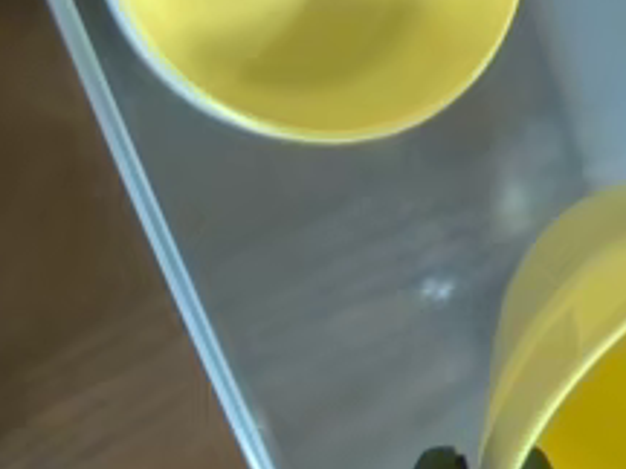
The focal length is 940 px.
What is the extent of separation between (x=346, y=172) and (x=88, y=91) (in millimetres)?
89

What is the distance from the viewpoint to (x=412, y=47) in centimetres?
30.2

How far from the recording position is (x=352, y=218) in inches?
13.43

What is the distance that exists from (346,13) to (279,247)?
0.277ft

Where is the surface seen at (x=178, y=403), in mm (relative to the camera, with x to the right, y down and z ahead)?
(-43, 56, 333)

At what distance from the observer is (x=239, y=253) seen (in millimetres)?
333

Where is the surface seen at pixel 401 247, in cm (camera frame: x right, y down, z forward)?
(3.3, 0.5, 34.8)

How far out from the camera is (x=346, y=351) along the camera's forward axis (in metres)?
0.347

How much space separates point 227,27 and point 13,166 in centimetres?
7.9

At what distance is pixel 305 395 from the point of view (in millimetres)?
345

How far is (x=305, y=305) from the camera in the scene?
341 mm

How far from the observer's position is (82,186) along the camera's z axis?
1.041ft

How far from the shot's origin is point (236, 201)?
0.330 metres

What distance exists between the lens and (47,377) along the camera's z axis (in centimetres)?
32.2

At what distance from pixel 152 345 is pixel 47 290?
0.122ft

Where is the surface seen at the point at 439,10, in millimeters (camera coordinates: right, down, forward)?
(41, -73, 301)

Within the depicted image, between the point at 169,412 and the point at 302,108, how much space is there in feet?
0.385
